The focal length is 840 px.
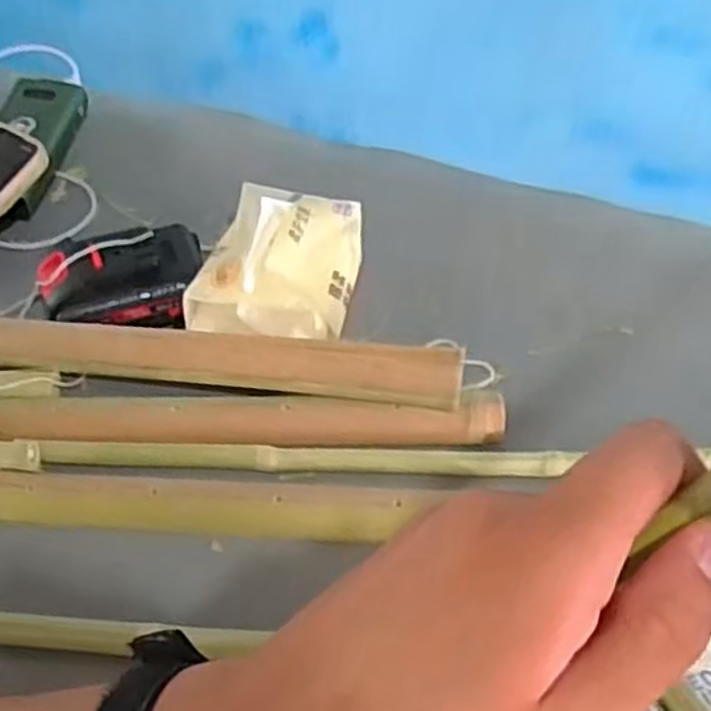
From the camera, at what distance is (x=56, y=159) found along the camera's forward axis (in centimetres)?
72.4

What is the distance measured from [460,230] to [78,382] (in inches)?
11.36

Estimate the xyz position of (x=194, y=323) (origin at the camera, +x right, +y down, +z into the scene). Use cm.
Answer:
(-10.8, -1.6, 55.5)

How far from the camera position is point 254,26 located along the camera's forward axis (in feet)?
4.10

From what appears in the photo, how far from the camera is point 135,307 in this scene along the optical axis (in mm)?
579

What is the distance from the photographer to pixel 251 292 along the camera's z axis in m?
0.53

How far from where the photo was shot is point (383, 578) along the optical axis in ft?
0.66

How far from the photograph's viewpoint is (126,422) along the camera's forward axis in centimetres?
51.6

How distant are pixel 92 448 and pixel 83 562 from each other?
0.07 m

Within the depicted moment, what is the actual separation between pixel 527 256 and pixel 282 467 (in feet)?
0.81

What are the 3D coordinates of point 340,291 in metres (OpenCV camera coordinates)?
(-0.014, -0.036, 0.590)

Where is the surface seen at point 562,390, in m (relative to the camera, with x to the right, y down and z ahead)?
(0.129, 0.029, 0.562)

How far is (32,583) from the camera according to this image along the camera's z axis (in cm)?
45.7

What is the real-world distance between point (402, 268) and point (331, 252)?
6.0 centimetres

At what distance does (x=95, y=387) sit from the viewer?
55.3 centimetres

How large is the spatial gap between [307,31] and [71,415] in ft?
2.77

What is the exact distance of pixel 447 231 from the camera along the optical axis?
0.64 m

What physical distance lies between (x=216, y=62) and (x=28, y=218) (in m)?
0.70
